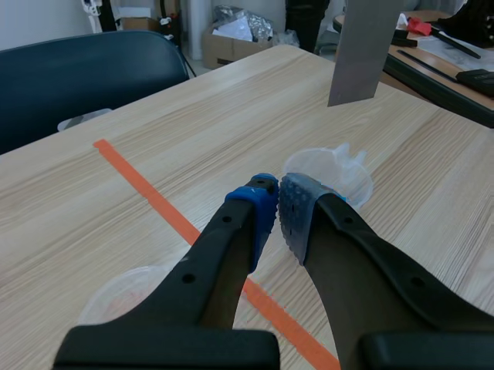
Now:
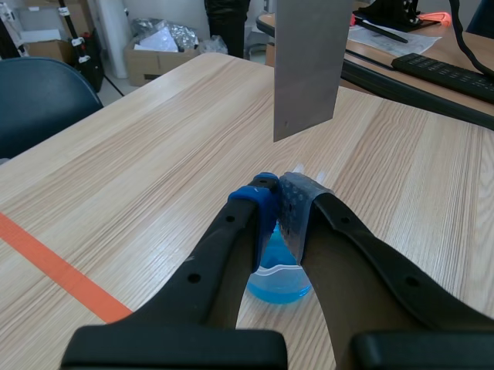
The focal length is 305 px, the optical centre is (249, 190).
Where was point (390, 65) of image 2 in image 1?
[454, 77]
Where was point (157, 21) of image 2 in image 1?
[237, 9]
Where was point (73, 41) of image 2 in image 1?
[162, 20]
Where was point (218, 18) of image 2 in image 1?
[296, 14]
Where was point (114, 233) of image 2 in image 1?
[190, 174]
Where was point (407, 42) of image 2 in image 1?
[479, 57]
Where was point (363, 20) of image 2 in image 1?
[439, 31]
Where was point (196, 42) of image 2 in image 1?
[270, 34]
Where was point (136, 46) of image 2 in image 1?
[214, 31]
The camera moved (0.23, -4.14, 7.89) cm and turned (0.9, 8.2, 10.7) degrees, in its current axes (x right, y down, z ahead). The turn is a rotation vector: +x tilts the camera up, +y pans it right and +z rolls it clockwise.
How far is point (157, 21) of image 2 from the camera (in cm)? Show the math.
Match in image 1: (237, 9)
Lens distortion: small
Corrected for the turn = (237, 9) rotated by (-0.9, -8.2, -10.7) degrees = (160, 21)
Shift in x = 160 - 157 = 3 px, too small to triangulate
Depth by eye ≈ 212.0 cm
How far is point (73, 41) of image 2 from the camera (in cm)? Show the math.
Match in image 1: (162, 20)
Lens distortion: small
Corrected for the turn = (162, 20) rotated by (-0.9, -8.2, -10.7) degrees = (82, 40)
Shift in x = 82 - 73 = 9 px, too small to triangulate
Depth by eye ≈ 172.0 cm
